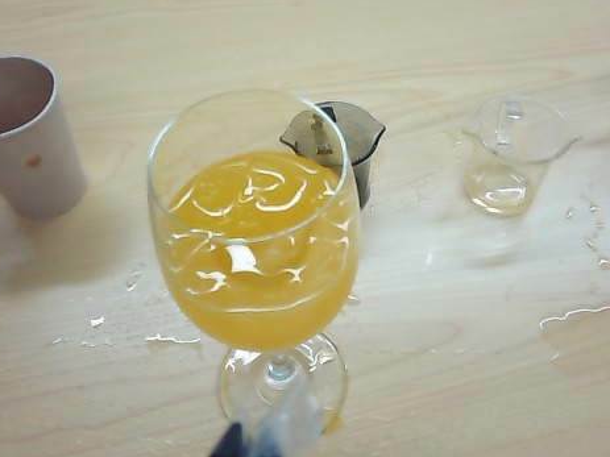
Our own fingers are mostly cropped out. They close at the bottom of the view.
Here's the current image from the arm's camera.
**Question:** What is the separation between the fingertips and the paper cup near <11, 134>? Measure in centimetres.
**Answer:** Distance is 31.0 centimetres.

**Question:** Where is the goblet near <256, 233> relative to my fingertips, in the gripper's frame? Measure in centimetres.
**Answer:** In the end effector's own frame, reaching the goblet near <256, 233> takes a move of 1.0 centimetres to the left, 3.3 centimetres down and 12.0 centimetres forward.

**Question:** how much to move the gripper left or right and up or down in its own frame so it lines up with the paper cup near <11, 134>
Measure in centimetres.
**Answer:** Move 16.4 centimetres to the left and 5.2 centimetres down.

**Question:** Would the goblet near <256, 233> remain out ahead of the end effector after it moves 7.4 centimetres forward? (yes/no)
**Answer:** Yes.

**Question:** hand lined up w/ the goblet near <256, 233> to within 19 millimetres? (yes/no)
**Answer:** No.

